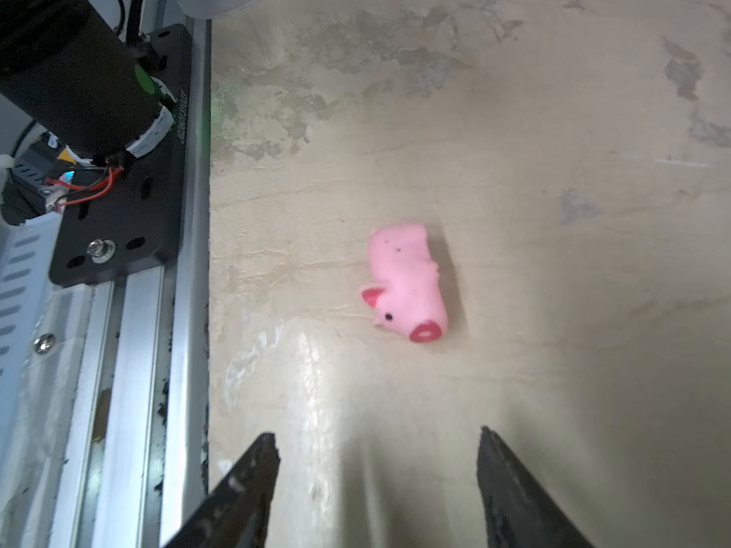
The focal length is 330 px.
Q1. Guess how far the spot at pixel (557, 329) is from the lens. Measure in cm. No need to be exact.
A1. The estimated depth of the spot at pixel (557, 329) from the camera is 13 centimetres.

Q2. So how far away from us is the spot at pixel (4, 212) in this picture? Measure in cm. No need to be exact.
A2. The z-distance from the camera to the spot at pixel (4, 212) is 23 centimetres.

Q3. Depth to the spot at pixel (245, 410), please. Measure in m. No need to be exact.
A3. The depth of the spot at pixel (245, 410) is 0.15 metres.

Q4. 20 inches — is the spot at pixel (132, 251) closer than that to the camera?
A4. yes

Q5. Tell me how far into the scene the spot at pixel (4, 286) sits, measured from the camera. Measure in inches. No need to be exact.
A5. Seen from the camera, the spot at pixel (4, 286) lies at a depth of 8 inches.

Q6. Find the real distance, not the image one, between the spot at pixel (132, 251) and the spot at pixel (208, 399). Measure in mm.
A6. The actual distance between the spot at pixel (132, 251) and the spot at pixel (208, 399) is close to 88 millimetres.

